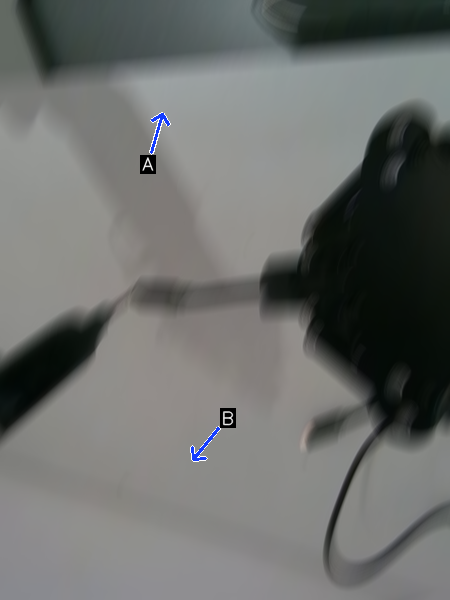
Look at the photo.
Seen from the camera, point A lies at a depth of 25.1 centimeters.
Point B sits 36.3 centimeters from the camera.
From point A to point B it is 30.6 centimeters.
